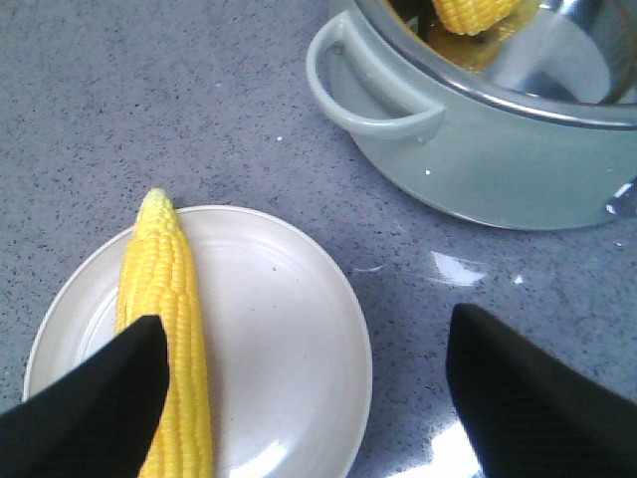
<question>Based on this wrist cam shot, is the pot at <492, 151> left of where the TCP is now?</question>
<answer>nope</answer>
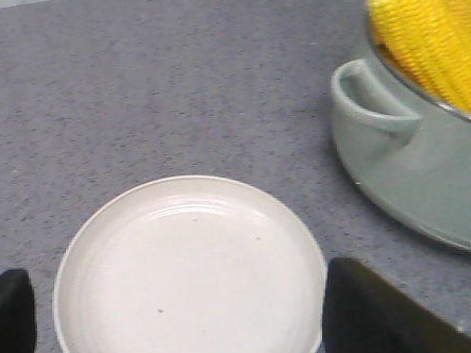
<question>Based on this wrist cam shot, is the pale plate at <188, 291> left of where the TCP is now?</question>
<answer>nope</answer>
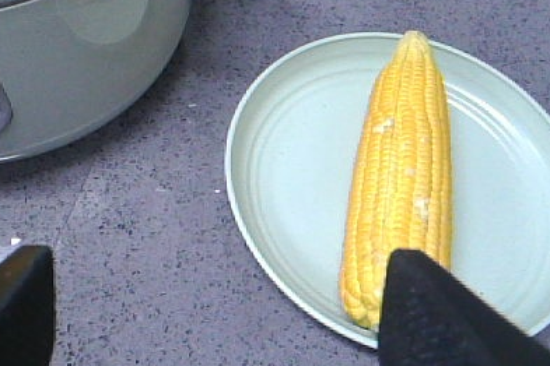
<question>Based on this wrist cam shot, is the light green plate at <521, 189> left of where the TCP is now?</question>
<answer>nope</answer>
